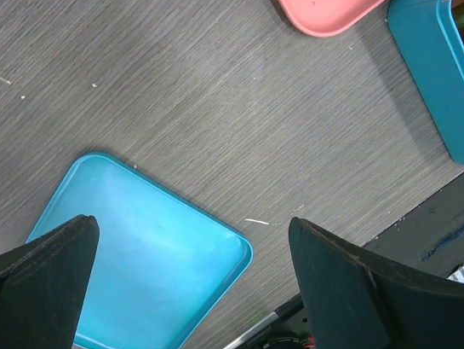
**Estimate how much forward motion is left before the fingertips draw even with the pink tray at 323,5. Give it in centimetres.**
18.5 centimetres

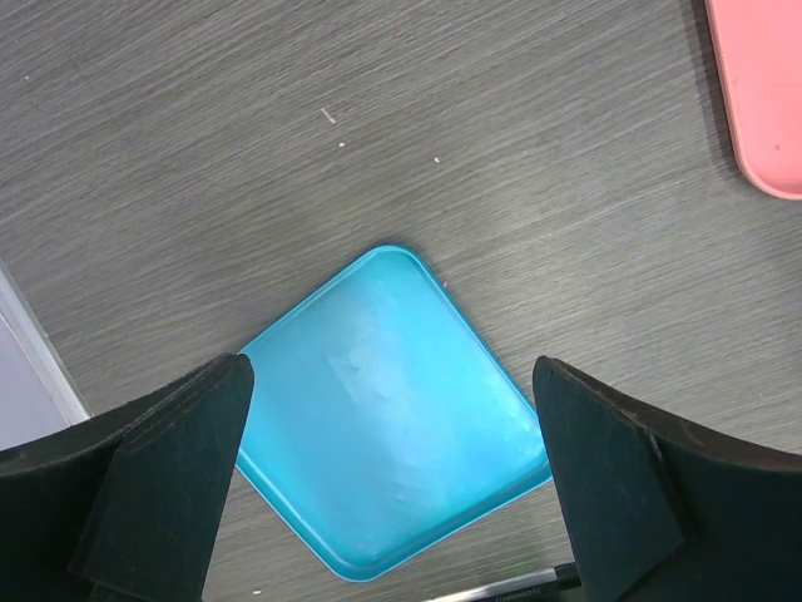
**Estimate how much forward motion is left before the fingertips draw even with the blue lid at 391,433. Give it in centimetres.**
6.1 centimetres

